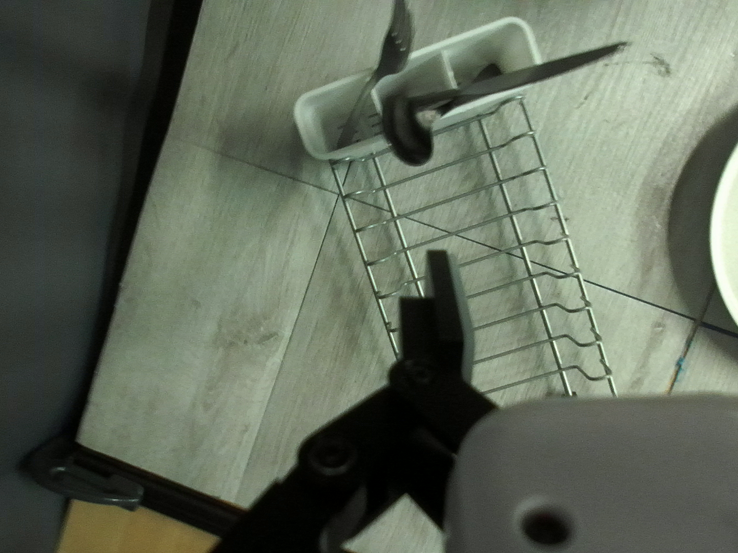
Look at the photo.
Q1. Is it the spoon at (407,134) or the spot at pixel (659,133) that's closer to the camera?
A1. the spoon at (407,134)

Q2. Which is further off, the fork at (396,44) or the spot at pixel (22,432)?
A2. the spot at pixel (22,432)

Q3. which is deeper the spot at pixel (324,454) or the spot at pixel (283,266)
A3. the spot at pixel (283,266)

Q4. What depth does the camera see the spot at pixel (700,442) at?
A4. 0.072 metres

